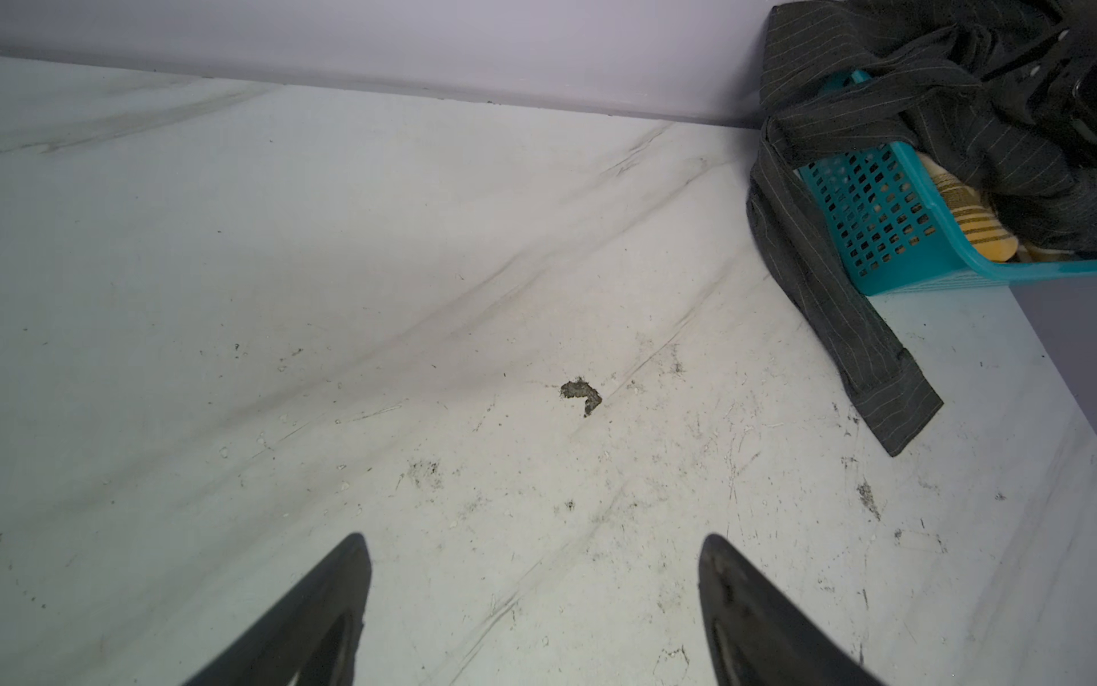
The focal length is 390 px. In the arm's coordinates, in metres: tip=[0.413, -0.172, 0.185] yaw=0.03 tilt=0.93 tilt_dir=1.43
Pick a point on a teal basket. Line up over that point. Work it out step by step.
Teal basket: at (904, 248)
Where the gripper would land: (478, 545)
Error right in the image ≈ 0.360 m
Error up in the image ≈ 0.217 m
Image right, in the arm's axes = (cos(yaw), sin(yaw)) = (cos(0.03), sin(0.03)) = (1.000, 0.030)
Image up, in the arm's axes = (-sin(yaw), cos(yaw)) = (-0.030, 1.000)
Move = error right × image right + error up × image up = 0.360 × (1.000, 0.030) + 0.217 × (-0.030, 1.000) = (0.353, 0.228) m
Target = tip + move = (0.413, -0.172) + (0.353, 0.228) = (0.766, 0.056) m
Distance to move = √(0.353² + 0.228²) = 0.420 m
Lined up before the move (within 0.02 m)? 0.420 ≥ 0.02, so no
